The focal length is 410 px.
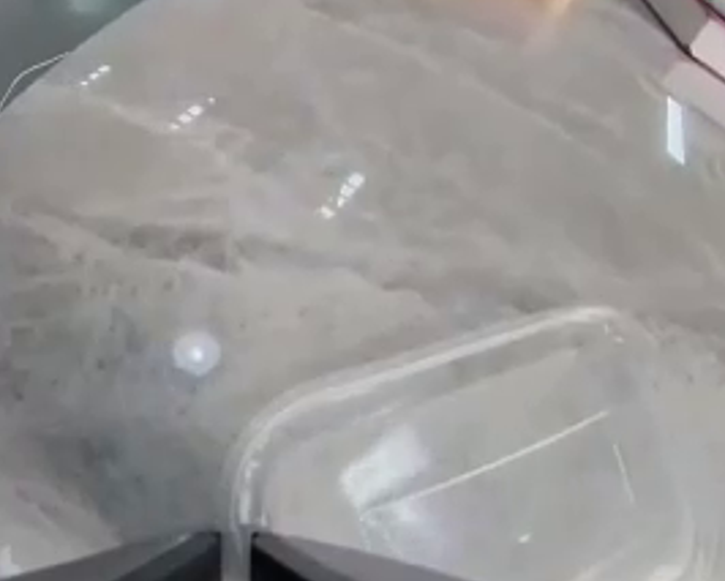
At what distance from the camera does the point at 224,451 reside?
4.36 inches

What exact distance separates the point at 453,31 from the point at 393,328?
20.2cm

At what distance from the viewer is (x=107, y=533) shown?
0.093 metres

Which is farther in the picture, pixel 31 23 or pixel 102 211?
pixel 31 23

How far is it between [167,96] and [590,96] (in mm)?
244

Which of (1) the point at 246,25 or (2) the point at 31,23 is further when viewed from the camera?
(2) the point at 31,23

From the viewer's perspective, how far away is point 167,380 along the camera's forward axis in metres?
0.114

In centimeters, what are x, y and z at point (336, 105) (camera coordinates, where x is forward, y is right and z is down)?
(18.1, -0.9, -8.4)

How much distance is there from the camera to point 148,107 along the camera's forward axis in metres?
0.156

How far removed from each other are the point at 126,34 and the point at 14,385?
190 mm

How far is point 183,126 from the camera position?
0.509 ft

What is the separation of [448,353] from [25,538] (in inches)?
5.98

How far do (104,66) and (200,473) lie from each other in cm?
19.3

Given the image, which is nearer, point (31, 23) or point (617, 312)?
point (617, 312)

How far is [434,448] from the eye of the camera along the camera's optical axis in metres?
0.129

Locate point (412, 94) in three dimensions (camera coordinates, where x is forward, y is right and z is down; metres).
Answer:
(0.197, 0.027, -0.095)

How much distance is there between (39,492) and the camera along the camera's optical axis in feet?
0.291

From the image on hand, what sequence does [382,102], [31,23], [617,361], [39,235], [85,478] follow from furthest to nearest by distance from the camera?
[31,23] → [382,102] → [617,361] → [39,235] → [85,478]

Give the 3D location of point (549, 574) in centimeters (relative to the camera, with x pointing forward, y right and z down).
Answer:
(12.3, 7.0, 9.3)

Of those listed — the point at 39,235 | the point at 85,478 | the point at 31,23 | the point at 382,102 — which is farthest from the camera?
the point at 31,23

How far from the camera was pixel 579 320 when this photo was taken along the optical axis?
16.1 cm

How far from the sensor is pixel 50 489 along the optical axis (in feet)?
0.296

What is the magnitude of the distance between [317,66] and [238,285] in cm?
12.5
